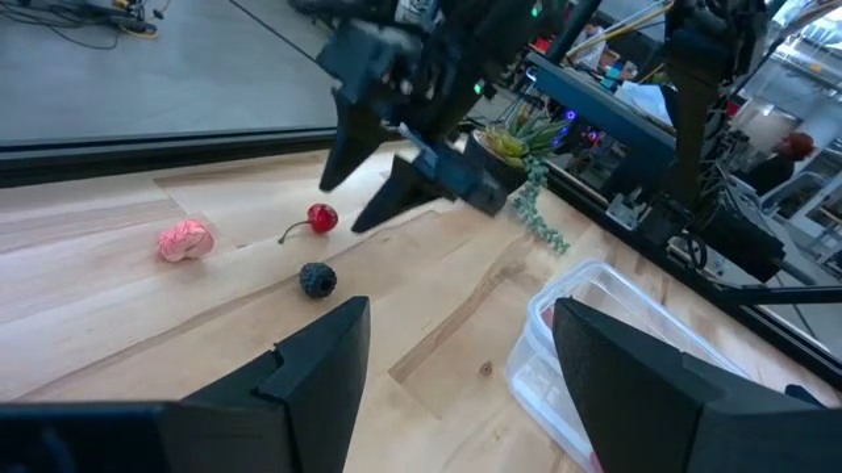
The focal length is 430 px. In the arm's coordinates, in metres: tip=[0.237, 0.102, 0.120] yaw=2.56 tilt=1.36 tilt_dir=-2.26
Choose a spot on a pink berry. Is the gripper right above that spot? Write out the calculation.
Pink berry: pixel (184, 239)
Where the gripper would land: below the image
Offset right in the image ≈ -0.112 m
Offset up in the image ≈ 0.131 m
Image right, in the arm's axes = (cos(yaw), sin(yaw)) = (cos(2.56), sin(2.56)) = (-0.836, 0.549)
Image up, in the arm's axes = (-sin(yaw), cos(yaw)) = (-0.549, -0.836)
Move = offset right * image right + offset up * image up = -0.112 * (-0.836, 0.549) + 0.131 * (-0.549, -0.836) = (0.022, -0.171) m
New position = tip + move = (0.237, 0.102) + (0.022, -0.171) = (0.259, -0.069) m
Distance to move = sqrt(0.022^2 + (-0.171)^2) = 0.172 m
Lined up (within 0.02 m)? 0.172 >= 0.02, so no
